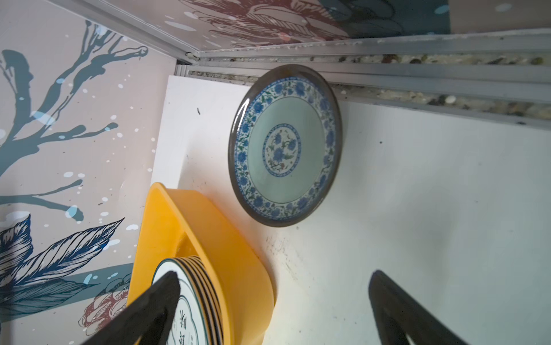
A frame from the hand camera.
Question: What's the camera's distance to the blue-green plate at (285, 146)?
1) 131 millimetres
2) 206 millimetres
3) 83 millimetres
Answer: 2)

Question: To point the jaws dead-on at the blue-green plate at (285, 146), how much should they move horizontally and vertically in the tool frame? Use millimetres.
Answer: 10 millimetres right / 17 millimetres up.

